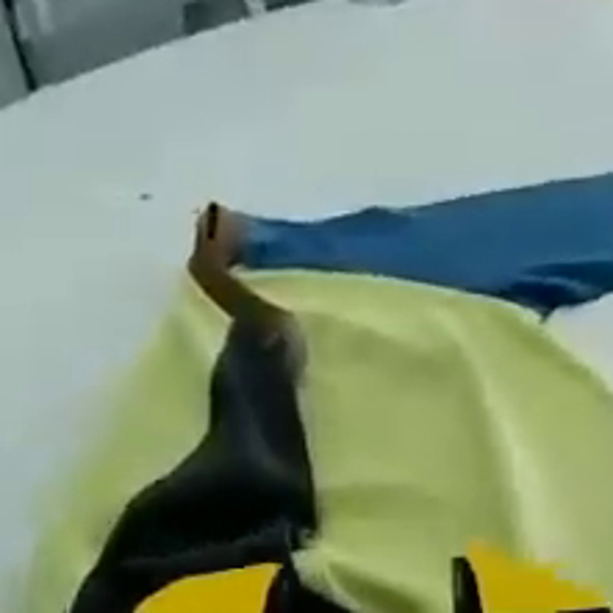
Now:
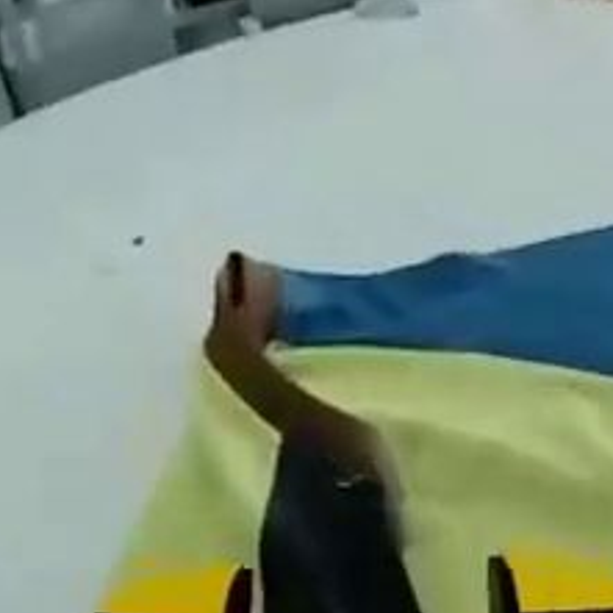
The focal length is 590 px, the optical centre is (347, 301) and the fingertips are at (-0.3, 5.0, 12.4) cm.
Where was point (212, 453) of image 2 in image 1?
[184, 334]
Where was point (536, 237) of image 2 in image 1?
[448, 196]
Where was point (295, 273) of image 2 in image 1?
[256, 219]
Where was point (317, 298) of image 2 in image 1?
[271, 237]
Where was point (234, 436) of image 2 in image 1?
[201, 323]
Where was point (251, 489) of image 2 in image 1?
[208, 353]
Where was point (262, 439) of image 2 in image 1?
[219, 323]
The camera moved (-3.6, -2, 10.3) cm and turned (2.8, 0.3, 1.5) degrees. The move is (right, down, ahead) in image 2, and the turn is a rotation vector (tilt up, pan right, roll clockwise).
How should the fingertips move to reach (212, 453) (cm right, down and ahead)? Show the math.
In image 1: (184, 334)
Lens distortion: small
With the camera's turn undone = (184, 334) rotated by (-2.8, -0.3, -1.5) degrees = (181, 367)
Parallax in y = 367 - 453 = -86 px
Pixels from centre = 367 - 301 = 66 px
Depth = (focal length * move down - pixels from centre * move ahead) / parallax = (590 * (-2) - 66 * 10.3) / (-86) = (-1180 - 679.8) / (-86) = -1859.8 / (-86) = 21.6 cm
Right of the camera ≈ -5.2 cm
Down from the camera ≈ 5.8 cm
Offset = (right, down, depth) - fingertips = (-5.2, 5.8, 21.6) - (-0.3, 5.0, 12.4) = (-4.9, 0.8, 9.2) cm
Between the fingers? no
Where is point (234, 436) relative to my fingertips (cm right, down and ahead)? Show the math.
In image 1: (201, 323)
Lens distortion: small
With the camera's turn undone = (201, 323) rotated by (-2.8, -0.3, -1.5) degrees = (198, 356)
Parallax in y = 356 - 436 = -80 px
Pixels from centre = 356 - 301 = 55 px
Depth = (focal length * move down - pixels from centre * move ahead) / parallax = (590 * (-2) - 55 * 10.3) / (-80) = (-1180 - 566.5) / (-80) = -1746.5 / (-80) = 21.8 cm
Right of the camera ≈ -4.4 cm
Down from the camera ≈ 5.2 cm
Offset = (right, down, depth) - fingertips = (-4.4, 5.2, 21.8) - (-0.3, 5.0, 12.4) = (-4.1, 0.2, 9.4) cm
Between the fingers? no
